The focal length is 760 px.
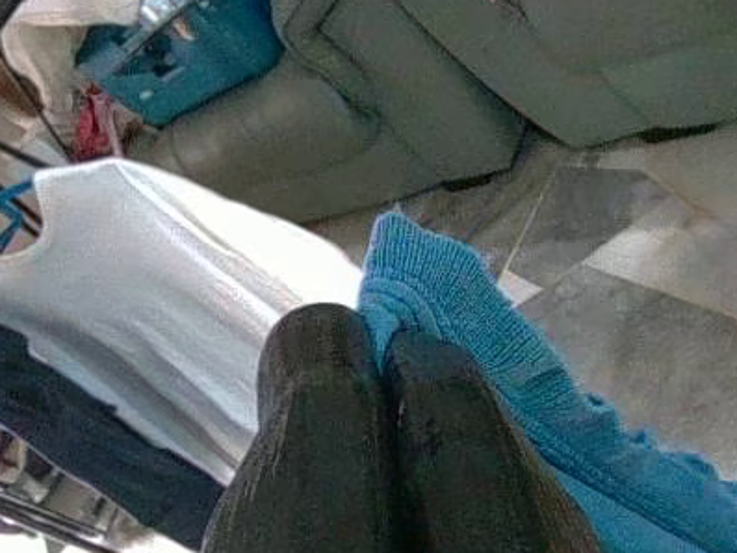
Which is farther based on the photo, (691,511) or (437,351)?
(691,511)

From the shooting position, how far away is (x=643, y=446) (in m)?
0.117

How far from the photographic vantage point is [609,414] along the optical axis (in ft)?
0.372

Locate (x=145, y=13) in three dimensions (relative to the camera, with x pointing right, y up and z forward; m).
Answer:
(-0.383, 0.450, 1.277)

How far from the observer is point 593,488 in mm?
112

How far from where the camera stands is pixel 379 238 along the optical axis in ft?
0.352

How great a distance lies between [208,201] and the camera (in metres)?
0.671

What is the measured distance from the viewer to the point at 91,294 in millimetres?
716

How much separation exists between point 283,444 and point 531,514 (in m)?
0.022

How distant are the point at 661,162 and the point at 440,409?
1139 millimetres

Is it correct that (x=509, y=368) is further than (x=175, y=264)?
No

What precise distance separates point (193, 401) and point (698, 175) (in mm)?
745

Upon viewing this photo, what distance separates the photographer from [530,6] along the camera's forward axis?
2.973ft

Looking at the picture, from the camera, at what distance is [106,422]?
667mm

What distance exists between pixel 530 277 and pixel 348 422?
1133 millimetres

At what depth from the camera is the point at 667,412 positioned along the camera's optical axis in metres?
0.898

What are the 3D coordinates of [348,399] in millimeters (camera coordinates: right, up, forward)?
(-2, -12, 73)

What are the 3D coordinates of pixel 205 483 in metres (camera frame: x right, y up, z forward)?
(-0.158, -0.200, 0.709)

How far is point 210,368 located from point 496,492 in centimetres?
70.7

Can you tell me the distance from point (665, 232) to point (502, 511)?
1.056m

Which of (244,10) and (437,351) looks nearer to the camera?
(437,351)

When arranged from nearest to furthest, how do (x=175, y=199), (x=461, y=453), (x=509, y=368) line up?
1. (x=461, y=453)
2. (x=509, y=368)
3. (x=175, y=199)

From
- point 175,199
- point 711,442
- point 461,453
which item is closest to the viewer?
point 461,453
